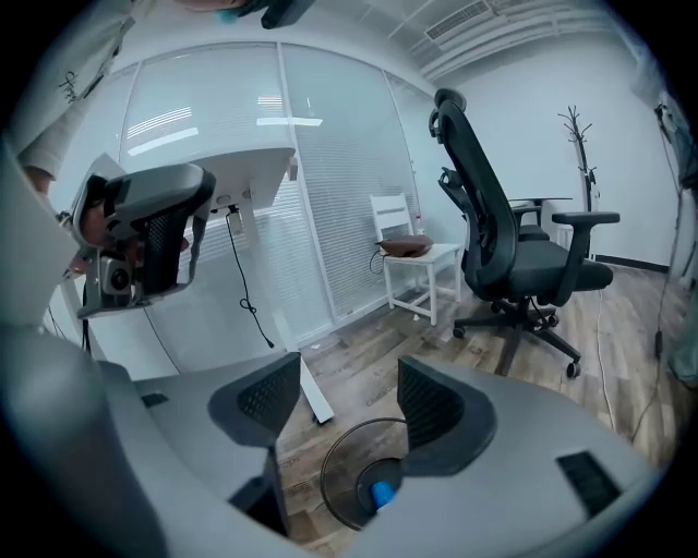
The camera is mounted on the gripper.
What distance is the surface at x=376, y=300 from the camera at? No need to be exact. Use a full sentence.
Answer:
The estimated depth of the surface at x=376, y=300 from the camera is 4 ft.
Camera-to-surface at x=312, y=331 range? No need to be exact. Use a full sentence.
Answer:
The surface at x=312, y=331 has a depth from the camera of 3 ft.
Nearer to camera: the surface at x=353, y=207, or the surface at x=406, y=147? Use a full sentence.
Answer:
Looking at the surface at x=353, y=207 and the surface at x=406, y=147, what sits nearer the lens is the surface at x=353, y=207.
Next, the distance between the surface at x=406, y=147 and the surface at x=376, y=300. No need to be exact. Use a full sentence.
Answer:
The direct distance between the surface at x=406, y=147 and the surface at x=376, y=300 works out to 5 ft.
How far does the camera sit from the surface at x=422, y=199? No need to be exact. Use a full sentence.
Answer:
Relative to the camera, the surface at x=422, y=199 sits at a depth of 5 ft.
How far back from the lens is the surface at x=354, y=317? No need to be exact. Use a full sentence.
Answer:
The estimated depth of the surface at x=354, y=317 from the camera is 4 ft.
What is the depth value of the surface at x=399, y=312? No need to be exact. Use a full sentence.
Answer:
From the lens, the surface at x=399, y=312 is about 4 ft away.
